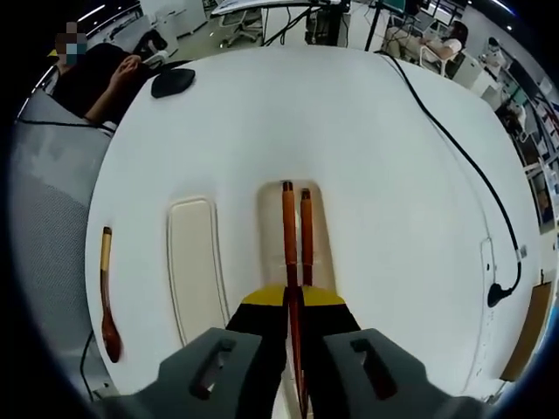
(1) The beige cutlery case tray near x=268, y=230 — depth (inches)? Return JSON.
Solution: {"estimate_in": 6.1}
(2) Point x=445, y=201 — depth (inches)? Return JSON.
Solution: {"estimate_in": 6.6}
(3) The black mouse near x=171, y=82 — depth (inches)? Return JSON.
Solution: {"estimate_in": 8.7}
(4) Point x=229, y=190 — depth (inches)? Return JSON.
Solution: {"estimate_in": 6.7}
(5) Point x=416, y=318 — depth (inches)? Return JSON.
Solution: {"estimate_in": 4.9}
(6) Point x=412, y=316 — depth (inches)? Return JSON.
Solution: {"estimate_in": 5.0}
